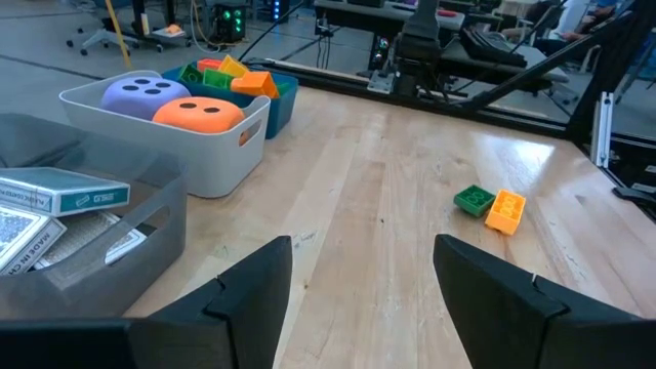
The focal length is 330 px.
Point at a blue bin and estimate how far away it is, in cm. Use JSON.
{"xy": [281, 109], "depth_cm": 50.0}
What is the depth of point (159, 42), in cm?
274.2
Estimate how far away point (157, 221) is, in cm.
27.4
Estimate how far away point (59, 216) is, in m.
0.250
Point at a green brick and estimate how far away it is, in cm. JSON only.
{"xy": [475, 200], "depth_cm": 40.8}
